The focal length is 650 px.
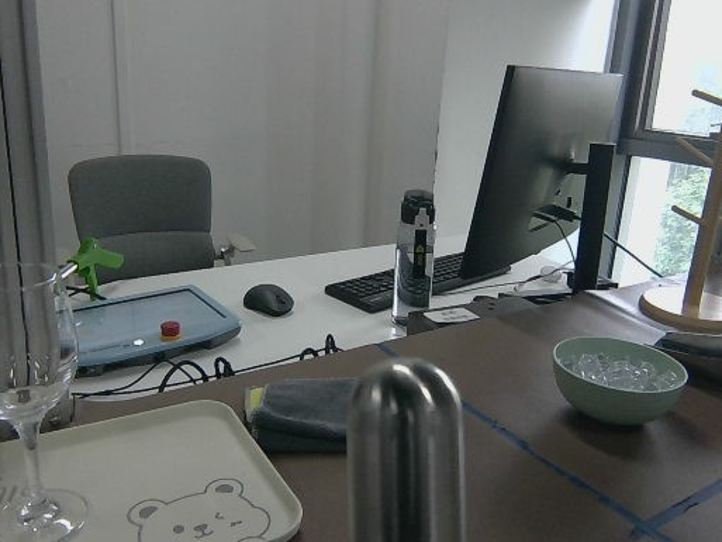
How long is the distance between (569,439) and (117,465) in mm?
425

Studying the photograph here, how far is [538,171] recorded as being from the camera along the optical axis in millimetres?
1060

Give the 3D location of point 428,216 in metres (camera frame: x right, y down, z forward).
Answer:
(0.116, -0.094, 1.119)

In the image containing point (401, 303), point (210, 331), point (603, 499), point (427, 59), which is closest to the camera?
point (603, 499)

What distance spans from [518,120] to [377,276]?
21.21 inches

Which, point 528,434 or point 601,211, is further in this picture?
point 601,211

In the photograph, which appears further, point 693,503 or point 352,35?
point 352,35

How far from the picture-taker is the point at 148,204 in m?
2.16

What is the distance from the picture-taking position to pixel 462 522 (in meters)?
0.12

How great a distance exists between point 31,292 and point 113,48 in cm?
219.9

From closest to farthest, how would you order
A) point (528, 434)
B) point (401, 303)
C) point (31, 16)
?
point (31, 16) < point (528, 434) < point (401, 303)

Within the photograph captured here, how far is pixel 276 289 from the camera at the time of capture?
124.3 centimetres

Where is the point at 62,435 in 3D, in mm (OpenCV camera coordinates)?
(-272, 150, 598)

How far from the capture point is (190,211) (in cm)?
223.0

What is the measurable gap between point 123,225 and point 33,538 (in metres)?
1.78

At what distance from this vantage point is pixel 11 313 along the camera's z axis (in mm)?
427

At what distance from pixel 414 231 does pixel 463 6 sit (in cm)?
144.4

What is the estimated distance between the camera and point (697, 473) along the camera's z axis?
0.60 meters

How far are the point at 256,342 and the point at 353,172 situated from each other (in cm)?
171.7

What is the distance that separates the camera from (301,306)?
125.6 cm

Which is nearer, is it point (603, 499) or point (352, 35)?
point (603, 499)

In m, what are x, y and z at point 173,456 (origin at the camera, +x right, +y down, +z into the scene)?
(-0.167, 0.166, 0.587)

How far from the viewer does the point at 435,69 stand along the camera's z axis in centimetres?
229.4
